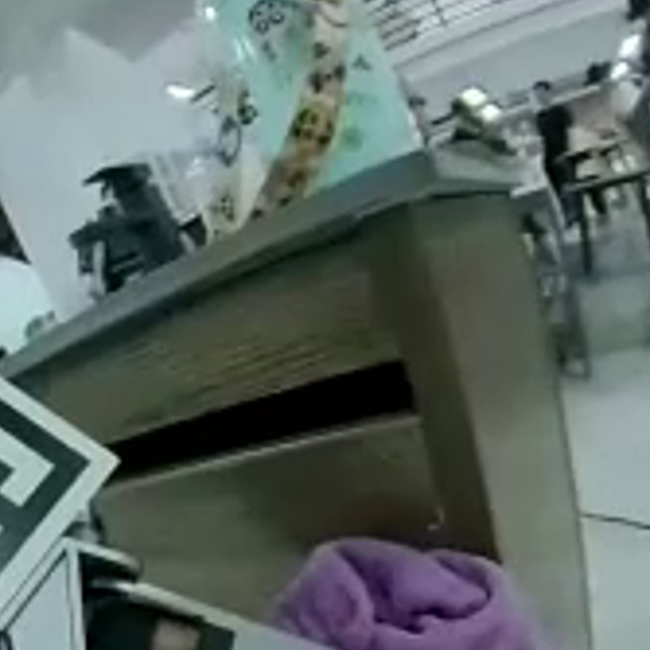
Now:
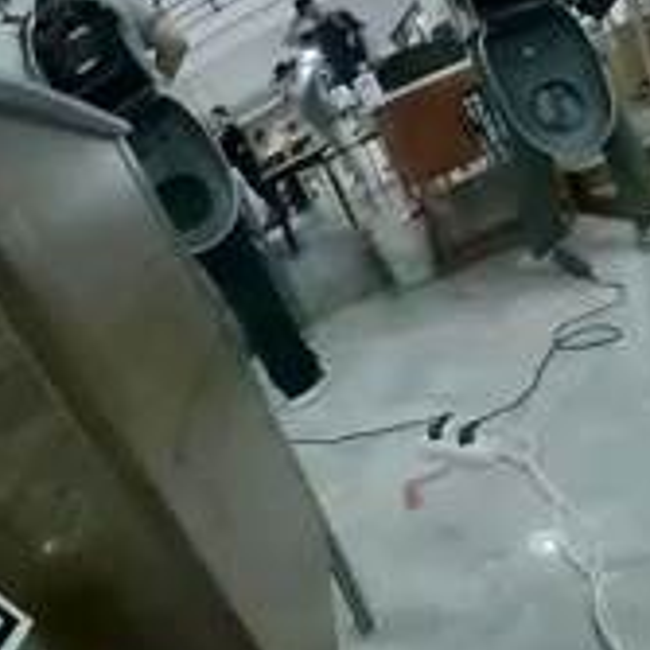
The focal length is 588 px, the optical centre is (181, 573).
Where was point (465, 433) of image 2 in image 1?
out of view
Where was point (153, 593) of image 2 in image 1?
out of view
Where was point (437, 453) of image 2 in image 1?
out of view
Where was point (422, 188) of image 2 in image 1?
out of view
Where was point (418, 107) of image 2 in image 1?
out of view
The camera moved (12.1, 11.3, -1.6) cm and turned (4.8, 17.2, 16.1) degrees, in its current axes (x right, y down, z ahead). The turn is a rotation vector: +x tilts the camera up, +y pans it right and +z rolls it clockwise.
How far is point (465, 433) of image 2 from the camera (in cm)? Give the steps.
In image 1: out of view, so can't triangulate
Depth ≈ 107.6 cm
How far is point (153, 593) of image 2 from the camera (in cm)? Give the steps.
In image 1: out of view, so can't triangulate
Depth ≈ 35.6 cm
